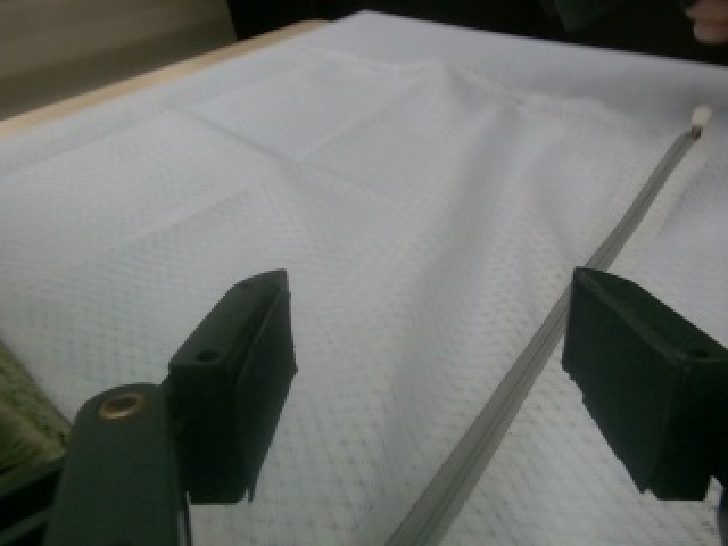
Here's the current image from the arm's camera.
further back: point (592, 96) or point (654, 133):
point (592, 96)
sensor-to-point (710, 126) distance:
13.9in
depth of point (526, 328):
8.7in
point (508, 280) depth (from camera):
9.5in
